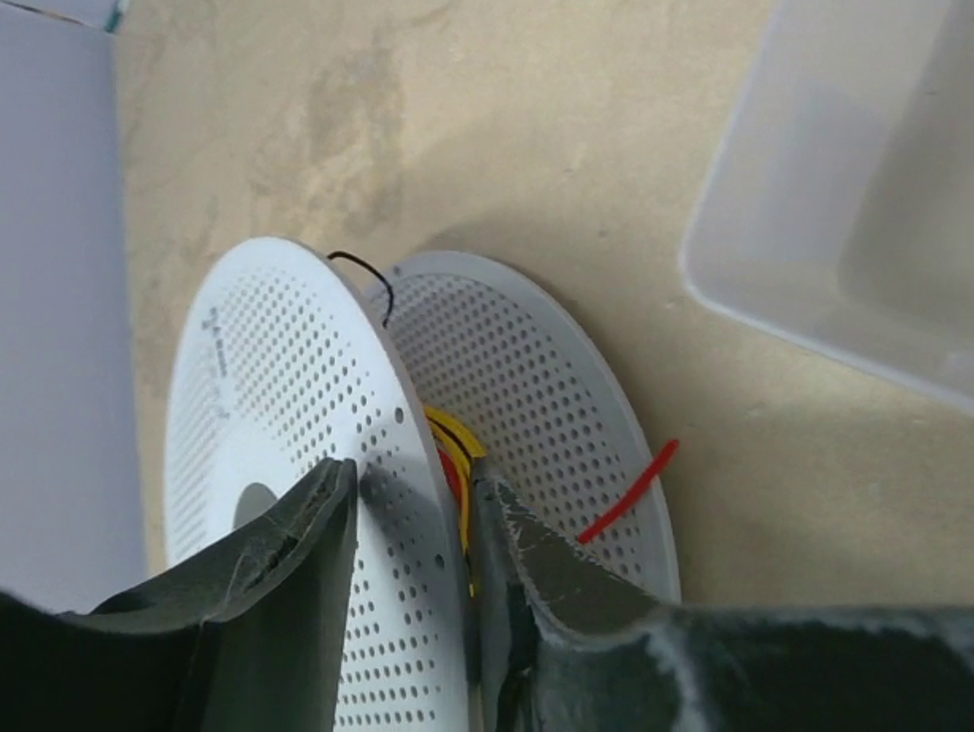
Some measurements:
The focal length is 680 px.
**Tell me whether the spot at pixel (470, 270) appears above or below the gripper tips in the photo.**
The spot at pixel (470, 270) appears above the gripper tips in the photo.

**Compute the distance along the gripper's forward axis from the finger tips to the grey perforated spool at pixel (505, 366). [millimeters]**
Roughly 51 millimeters.

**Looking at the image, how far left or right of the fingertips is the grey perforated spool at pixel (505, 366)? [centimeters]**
Something like 2.4 centimeters right.

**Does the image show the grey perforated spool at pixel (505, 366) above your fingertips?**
Yes.

